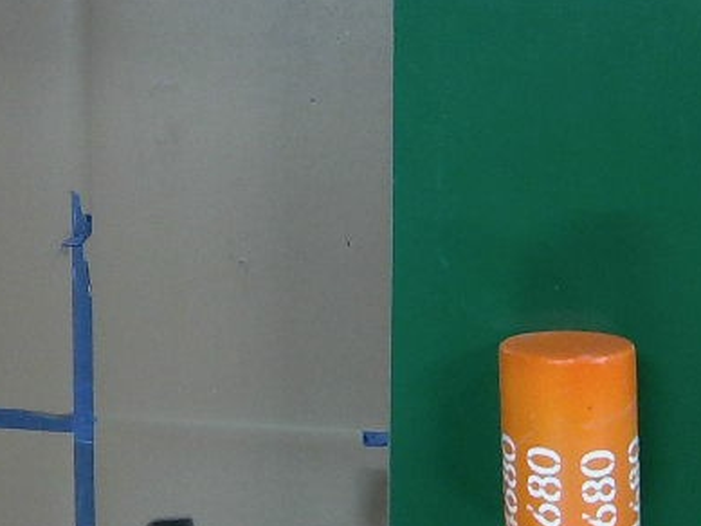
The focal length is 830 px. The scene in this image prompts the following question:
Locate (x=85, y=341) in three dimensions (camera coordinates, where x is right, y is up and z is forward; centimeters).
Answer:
(-12.7, -3.8, 41.0)

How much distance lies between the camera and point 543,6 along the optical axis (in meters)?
0.288

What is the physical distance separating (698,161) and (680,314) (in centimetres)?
5.5

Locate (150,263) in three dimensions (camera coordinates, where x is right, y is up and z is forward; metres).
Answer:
(-0.095, 0.000, 0.400)

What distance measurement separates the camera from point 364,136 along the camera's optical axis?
37.4 centimetres

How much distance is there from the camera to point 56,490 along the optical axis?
1.384ft

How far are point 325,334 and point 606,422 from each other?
0.155m

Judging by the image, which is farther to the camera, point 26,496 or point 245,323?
point 26,496

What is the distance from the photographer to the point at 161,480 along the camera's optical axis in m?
0.412

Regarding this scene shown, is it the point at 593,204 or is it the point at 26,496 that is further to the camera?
the point at 26,496

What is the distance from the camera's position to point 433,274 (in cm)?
30.4

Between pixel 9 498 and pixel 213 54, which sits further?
pixel 9 498

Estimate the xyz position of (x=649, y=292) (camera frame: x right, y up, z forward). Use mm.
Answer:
(107, -11, 294)

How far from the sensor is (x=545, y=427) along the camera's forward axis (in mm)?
267

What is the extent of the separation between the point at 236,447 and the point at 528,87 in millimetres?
221

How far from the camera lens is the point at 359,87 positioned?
372 millimetres

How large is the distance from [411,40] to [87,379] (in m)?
0.233

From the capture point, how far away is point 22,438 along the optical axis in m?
0.422

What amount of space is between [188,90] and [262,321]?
0.369ft

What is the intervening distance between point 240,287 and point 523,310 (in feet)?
0.482

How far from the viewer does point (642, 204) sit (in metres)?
0.290

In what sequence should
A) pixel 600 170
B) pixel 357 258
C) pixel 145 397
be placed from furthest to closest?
1. pixel 145 397
2. pixel 357 258
3. pixel 600 170

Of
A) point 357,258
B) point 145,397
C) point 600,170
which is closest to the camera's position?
point 600,170
